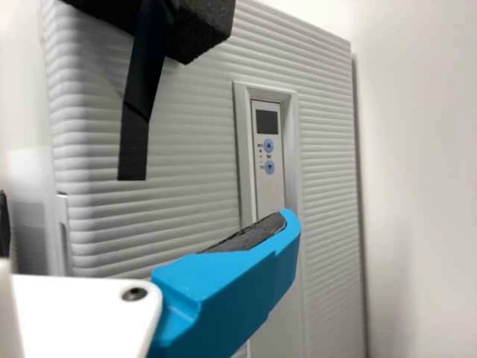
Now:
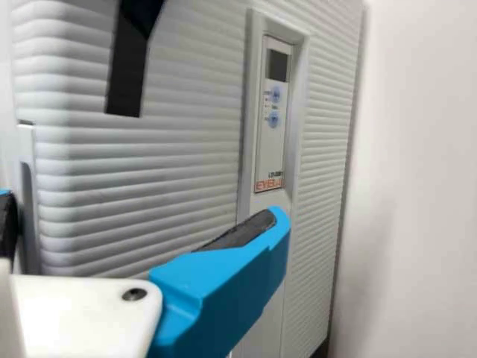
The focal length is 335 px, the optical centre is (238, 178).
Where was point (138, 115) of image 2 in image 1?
[144, 179]
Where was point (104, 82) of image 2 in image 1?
[116, 157]
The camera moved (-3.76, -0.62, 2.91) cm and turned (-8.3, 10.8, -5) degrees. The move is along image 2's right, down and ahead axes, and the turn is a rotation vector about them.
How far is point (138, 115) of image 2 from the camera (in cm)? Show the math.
Same point in image 1: (144, 179)
Lens distortion: small
Without the rotation = (144, 179) rotated by (8.3, -10.8, 5) degrees = (72, 116)
Shift in x = 72 - 138 = -66 px
Pixels from centre = 72 - 238 = -166 px
Depth = (focal length × move right - pixels from centre × move ahead) / shift = (335 × (-3.76) - (-166) × 2.91) / (-66) = (-1259.6 - (-483.06)) / (-66) = -776.54 / (-66) = 11.8 cm
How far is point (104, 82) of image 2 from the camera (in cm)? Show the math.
Same point in image 1: (116, 157)
Lens distortion: small
Without the rotation = (116, 157) rotated by (8.3, -10.8, 5) degrees = (39, 88)
Shift in x = 39 - 104 = -65 px
Pixels from centre = 39 - 238 = -199 px
Depth = (focal length × move right - pixels from centre × move ahead) / shift = (335 × (-3.76) - (-199) × 2.91) / (-65) = (-1259.6 - (-579.09)) / (-65) = -680.51 / (-65) = 10.5 cm
